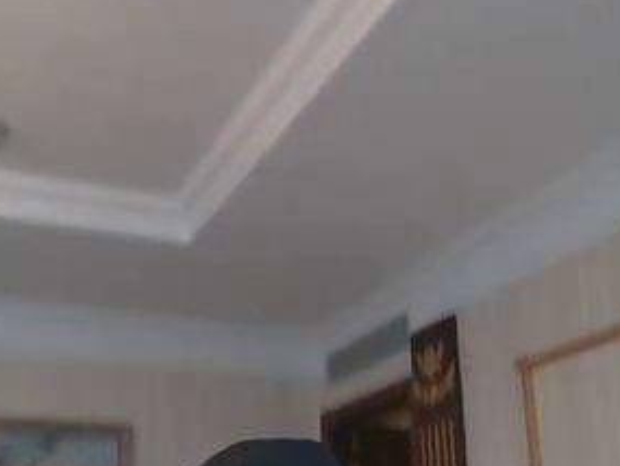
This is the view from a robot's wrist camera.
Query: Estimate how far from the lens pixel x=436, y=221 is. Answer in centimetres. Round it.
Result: approx. 306 cm
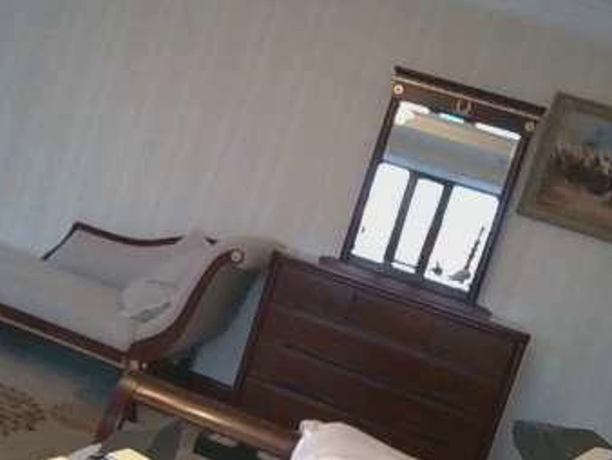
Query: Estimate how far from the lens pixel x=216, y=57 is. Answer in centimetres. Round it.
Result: approx. 370 cm
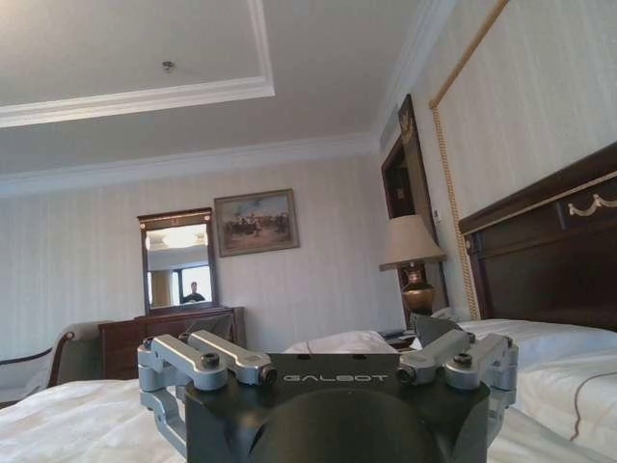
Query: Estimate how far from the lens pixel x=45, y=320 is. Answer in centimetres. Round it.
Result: approx. 361 cm
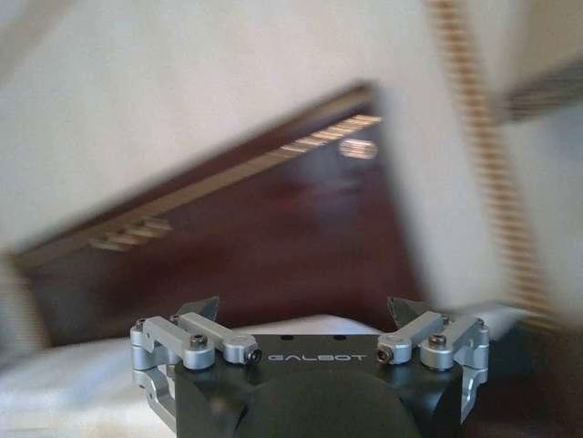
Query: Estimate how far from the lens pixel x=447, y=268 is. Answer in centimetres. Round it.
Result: approx. 100 cm
